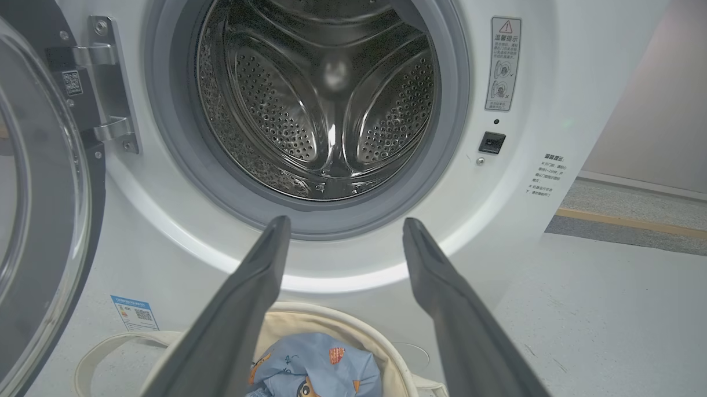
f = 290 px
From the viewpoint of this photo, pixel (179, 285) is 41.8 cm away.
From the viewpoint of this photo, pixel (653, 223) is 100.3 cm away.
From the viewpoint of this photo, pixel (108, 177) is 32.4 cm away.
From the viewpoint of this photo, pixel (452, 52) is 24.6 cm away.
